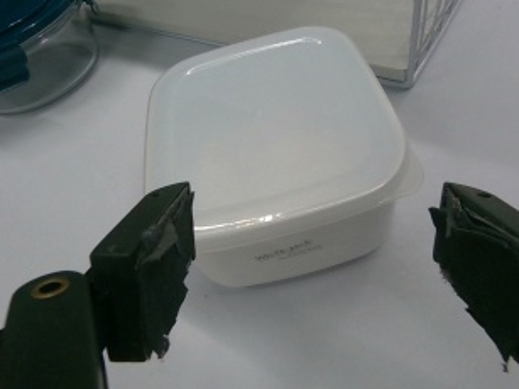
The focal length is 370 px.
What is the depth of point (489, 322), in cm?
7.8
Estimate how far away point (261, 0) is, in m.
0.338
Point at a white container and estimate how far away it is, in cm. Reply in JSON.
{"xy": [281, 153], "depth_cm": 15.7}
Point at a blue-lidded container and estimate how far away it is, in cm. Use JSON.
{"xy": [2, 34], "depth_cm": 27.3}
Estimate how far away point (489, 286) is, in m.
0.078
